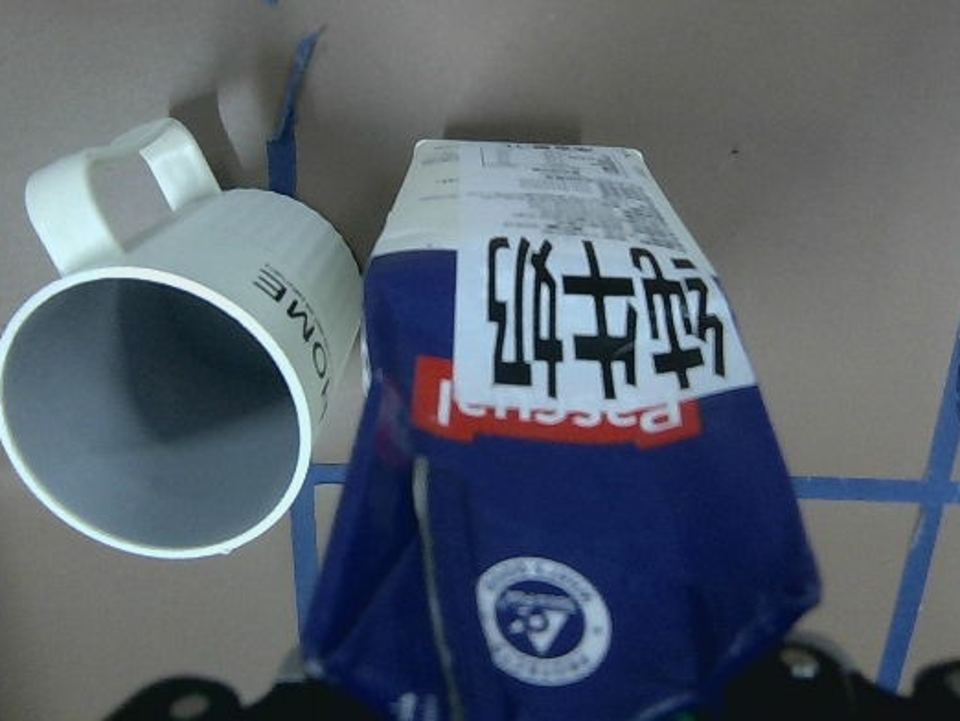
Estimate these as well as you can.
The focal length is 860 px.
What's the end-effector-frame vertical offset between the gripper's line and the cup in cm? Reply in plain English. Roughly 1.2 cm up.
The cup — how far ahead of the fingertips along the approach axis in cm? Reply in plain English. 12.6 cm in the pointing direction.
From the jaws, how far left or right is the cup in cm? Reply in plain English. That's 11.7 cm to the left.
